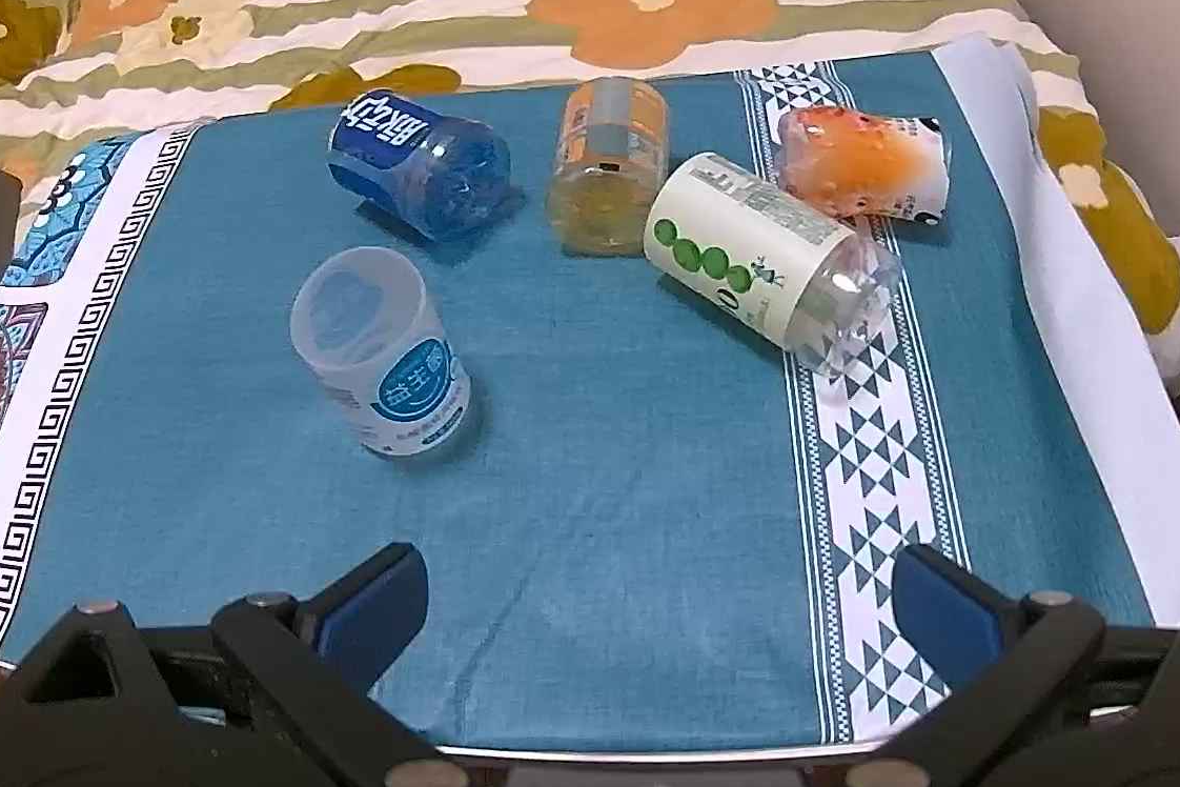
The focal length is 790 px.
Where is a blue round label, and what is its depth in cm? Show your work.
Pixel: (413, 388)
Edges: (388, 418), (447, 346)
Size in pixels = √((447 - 388)² + (418 - 346)²) = 93 px
True size ≈ 3.8 cm
Depth = focal length · true size / size in pixels = 790 · 3.8 / 93 = 32.3 cm
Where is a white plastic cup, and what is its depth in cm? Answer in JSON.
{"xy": [367, 331], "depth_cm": 30.7}
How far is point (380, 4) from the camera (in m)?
0.895
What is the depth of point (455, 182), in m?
0.380
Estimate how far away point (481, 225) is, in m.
0.411
